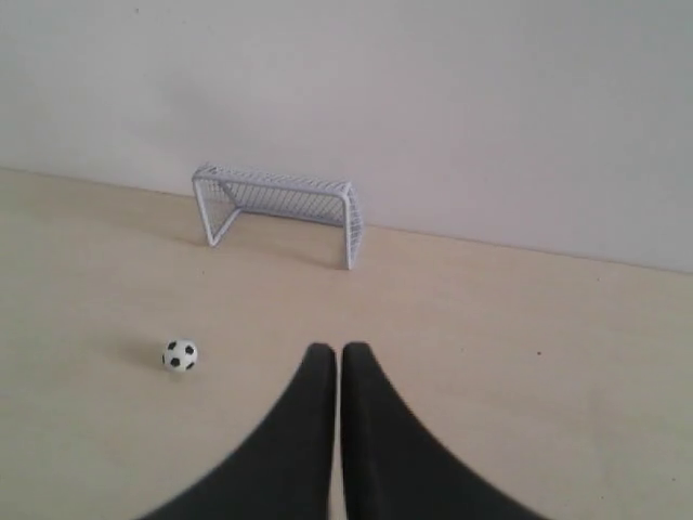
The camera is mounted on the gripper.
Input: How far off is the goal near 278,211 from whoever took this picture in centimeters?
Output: 76.8
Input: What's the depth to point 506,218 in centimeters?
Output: 68.1
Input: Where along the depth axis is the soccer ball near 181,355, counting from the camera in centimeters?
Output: 55.8
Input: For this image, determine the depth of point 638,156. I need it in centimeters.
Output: 57.6
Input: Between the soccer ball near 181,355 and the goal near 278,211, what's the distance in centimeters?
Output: 27.5
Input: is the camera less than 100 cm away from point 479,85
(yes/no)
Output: Yes.
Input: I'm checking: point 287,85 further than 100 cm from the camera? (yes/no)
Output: No.
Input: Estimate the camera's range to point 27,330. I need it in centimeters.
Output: 62.8
